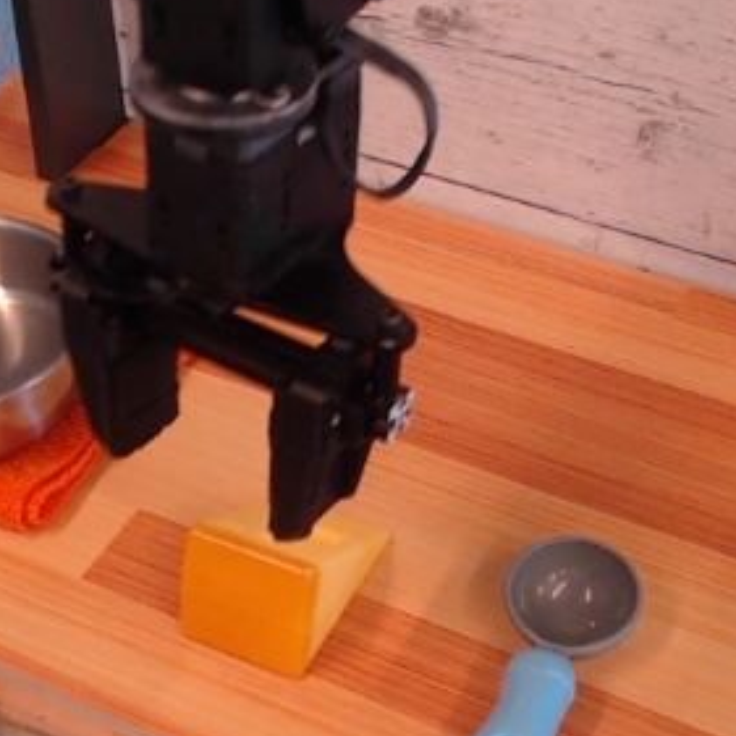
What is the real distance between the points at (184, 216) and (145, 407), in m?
0.08
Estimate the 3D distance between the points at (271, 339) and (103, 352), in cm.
4.5
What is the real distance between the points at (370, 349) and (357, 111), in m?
0.06
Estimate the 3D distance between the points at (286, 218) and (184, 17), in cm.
5.4
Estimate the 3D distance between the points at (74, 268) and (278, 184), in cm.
6.4
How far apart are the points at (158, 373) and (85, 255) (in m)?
0.04
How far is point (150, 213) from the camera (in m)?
0.36
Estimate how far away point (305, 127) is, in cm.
34.7
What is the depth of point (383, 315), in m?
0.35
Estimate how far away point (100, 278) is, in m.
0.38
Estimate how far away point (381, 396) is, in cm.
35.6
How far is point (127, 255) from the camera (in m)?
0.39
